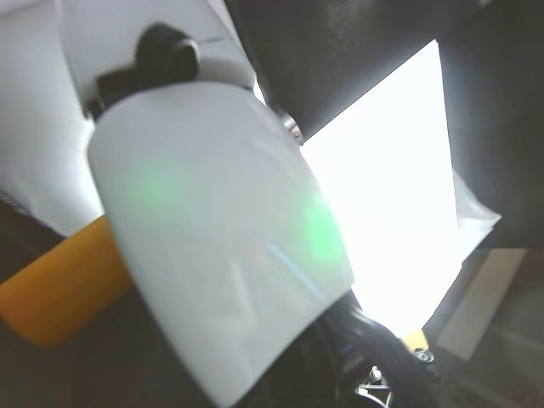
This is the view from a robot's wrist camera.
How far away does the surface at (479, 342) sit from the point where this was shot?

1.90 m

How far back from the lens is the surface at (484, 179)?

0.65 m

Distance of the surface at (459, 345) from the lens?

1.91 m

The surface at (529, 324) is how far from the camera?

1.85 m

